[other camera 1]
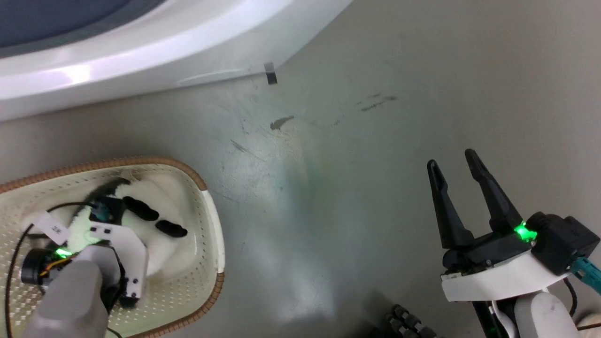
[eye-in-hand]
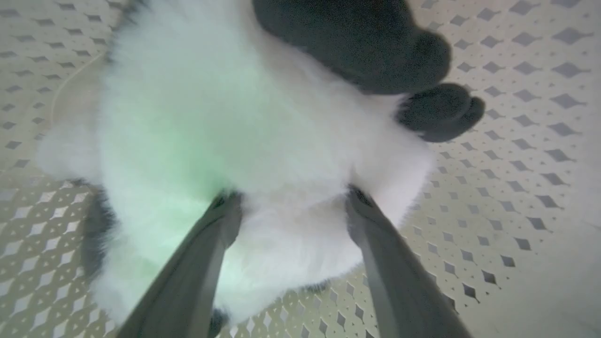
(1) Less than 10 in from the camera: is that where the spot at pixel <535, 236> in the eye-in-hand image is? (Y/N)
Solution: Y
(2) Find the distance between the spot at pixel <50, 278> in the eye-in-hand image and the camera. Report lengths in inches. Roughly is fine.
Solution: approximately 5 in
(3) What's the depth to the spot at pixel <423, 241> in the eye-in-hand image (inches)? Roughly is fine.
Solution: approximately 6 in
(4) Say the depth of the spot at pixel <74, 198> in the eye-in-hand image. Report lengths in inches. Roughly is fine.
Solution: approximately 6 in
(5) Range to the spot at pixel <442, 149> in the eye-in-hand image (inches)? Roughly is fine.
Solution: approximately 6 in
